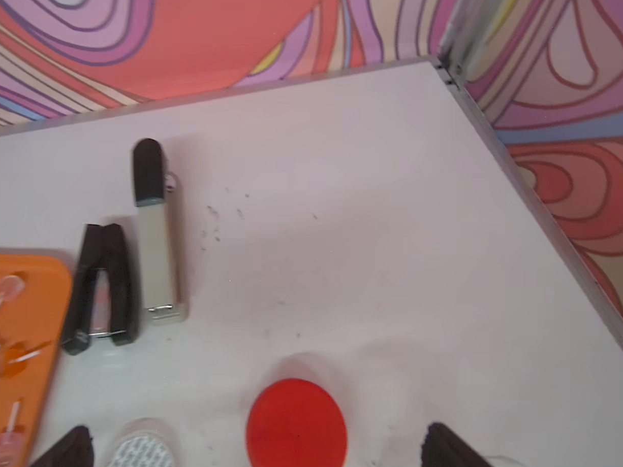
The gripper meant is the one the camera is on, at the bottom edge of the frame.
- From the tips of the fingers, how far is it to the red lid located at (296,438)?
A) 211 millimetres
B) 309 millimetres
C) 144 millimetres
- C) 144 millimetres
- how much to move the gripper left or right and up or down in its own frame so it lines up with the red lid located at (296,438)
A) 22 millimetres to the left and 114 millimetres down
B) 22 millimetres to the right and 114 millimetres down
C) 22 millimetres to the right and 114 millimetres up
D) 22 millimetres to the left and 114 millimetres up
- B) 22 millimetres to the right and 114 millimetres down
